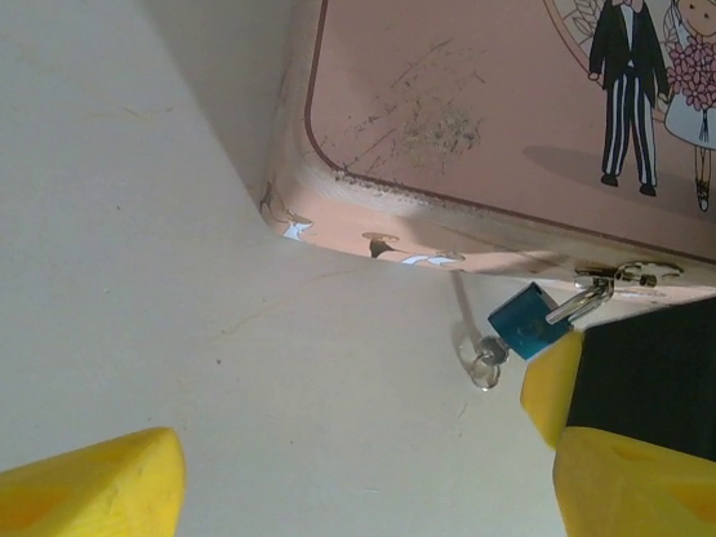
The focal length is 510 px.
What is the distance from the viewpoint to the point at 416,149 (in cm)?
13.2

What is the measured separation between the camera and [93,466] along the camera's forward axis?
0.076m

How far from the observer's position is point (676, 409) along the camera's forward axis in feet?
0.389

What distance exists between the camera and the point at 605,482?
0.076 metres

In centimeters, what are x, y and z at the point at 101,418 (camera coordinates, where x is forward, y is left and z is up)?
(17.7, 9.0, -5.3)

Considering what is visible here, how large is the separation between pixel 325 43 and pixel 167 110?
9.5 cm

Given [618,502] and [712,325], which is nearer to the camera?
[618,502]

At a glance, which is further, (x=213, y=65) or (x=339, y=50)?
(x=213, y=65)

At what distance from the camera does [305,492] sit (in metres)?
0.196

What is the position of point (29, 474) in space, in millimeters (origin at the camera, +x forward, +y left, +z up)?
(74, 48, -30)

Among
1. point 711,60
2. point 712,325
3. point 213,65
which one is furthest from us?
point 213,65

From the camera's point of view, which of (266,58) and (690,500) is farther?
(266,58)

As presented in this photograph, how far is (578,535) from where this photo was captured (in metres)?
0.085

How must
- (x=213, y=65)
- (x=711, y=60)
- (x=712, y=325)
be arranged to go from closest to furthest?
(x=712, y=325)
(x=711, y=60)
(x=213, y=65)

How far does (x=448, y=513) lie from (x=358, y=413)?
2.31 inches

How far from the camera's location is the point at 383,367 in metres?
0.211

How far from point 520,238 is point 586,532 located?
87 millimetres

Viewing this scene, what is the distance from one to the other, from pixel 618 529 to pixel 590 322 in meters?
0.190

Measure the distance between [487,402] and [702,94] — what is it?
0.470 ft

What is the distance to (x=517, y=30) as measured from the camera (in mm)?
148

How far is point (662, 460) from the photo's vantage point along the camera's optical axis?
7.5 centimetres

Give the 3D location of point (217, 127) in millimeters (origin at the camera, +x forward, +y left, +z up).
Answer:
(202, 56, 56)

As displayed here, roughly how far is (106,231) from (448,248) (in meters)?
0.124
